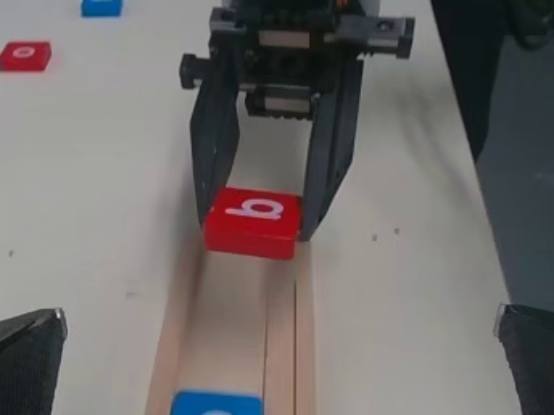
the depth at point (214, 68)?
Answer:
Somewhere near 255 mm.
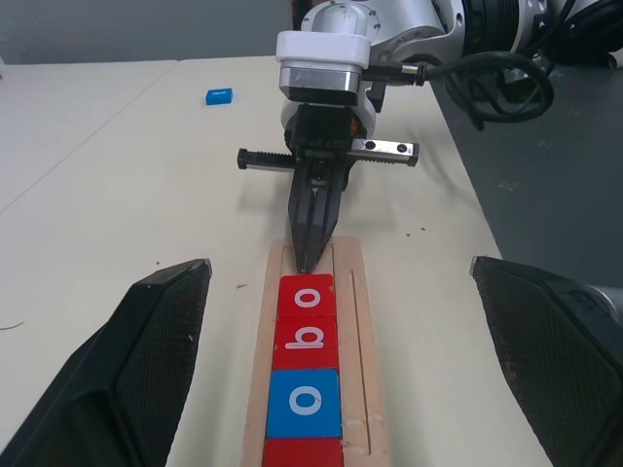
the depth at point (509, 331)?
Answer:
Somewhere near 86 mm.
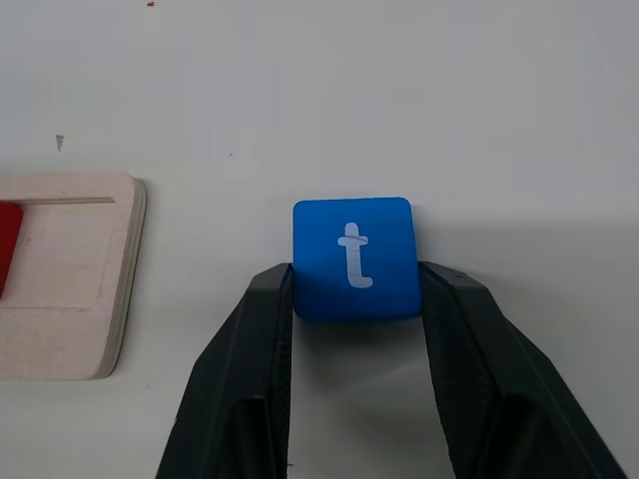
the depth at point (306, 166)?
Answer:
Somewhere near 134 mm.
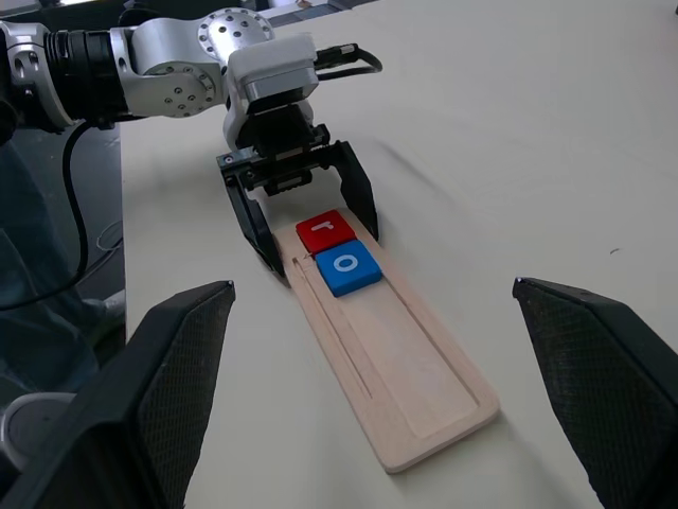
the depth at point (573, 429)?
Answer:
Somewhere near 79 mm.
